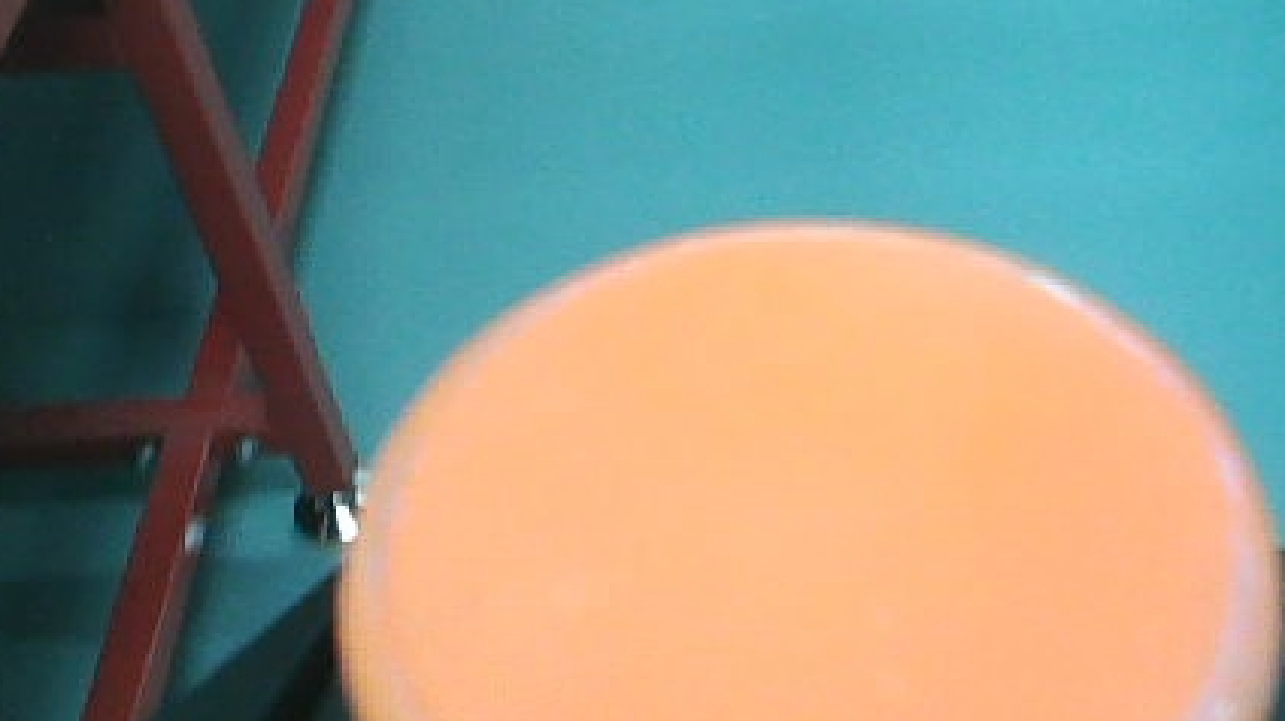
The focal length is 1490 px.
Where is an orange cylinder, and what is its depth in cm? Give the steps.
Position in the image: (813, 598)
Endpoints: (337, 621), (1280, 621)
Size in pixels = 1280 − 337 = 943 px
Physical size ≈ 5.1 cm
Depth = focal length × physical size / size in pixels = 1490 × 5.1 / 943 = 8.1 cm
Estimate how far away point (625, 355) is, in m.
0.095
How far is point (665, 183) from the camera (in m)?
1.662
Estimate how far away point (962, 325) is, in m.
0.095
